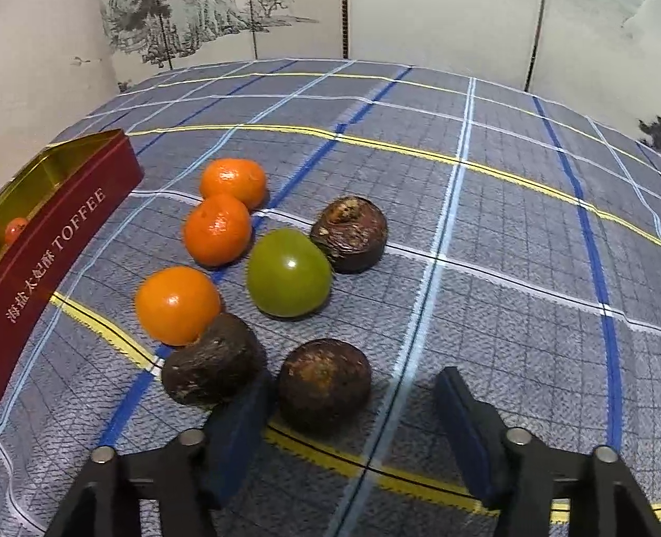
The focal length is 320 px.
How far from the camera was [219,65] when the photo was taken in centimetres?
56.4

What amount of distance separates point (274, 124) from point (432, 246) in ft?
0.673

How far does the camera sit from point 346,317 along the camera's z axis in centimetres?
14.1

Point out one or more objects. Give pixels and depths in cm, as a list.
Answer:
- dark brown fruit (324,385): 9.9 cm

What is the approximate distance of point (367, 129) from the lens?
0.879 ft

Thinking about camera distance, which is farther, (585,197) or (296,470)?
(585,197)

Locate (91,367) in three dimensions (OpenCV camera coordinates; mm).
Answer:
(-117, 45, 120)

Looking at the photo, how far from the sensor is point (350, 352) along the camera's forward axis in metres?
0.108

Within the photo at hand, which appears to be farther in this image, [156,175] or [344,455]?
[156,175]

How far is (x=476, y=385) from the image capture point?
11.5 cm

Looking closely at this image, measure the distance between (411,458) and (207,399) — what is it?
0.075 meters

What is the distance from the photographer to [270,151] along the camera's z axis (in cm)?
24.8

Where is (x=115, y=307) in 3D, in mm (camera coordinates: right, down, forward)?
(-118, 19, 147)

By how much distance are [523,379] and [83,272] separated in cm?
26.3

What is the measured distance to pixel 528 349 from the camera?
0.122 meters

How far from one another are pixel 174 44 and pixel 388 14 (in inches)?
40.48

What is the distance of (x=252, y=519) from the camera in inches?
3.39

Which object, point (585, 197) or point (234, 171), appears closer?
point (234, 171)
